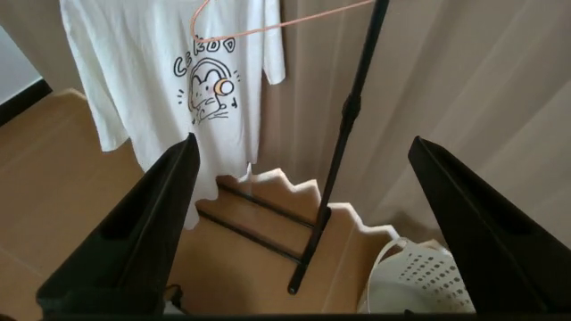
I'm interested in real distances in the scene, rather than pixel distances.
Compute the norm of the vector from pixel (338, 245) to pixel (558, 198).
roughly 75 cm

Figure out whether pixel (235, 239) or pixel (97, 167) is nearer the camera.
Looks like pixel (235, 239).

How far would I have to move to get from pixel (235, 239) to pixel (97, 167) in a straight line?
My estimate is 82 cm.

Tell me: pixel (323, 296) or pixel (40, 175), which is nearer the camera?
Should be pixel (323, 296).

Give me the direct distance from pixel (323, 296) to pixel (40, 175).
Just about 146 cm.

